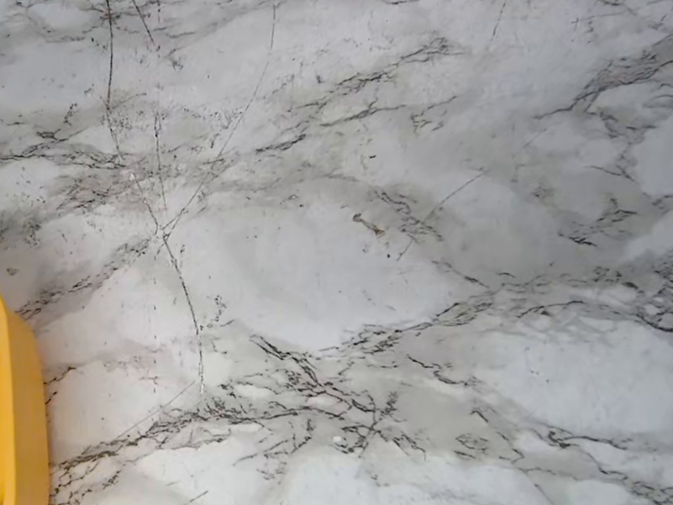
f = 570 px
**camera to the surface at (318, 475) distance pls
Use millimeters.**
288

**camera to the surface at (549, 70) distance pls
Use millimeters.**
376

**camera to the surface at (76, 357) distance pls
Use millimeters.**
301

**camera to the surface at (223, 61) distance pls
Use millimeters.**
376

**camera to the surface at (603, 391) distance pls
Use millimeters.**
312

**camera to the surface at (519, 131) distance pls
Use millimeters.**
362

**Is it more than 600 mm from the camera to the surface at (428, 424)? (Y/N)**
N

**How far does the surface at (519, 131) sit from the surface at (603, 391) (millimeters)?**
137

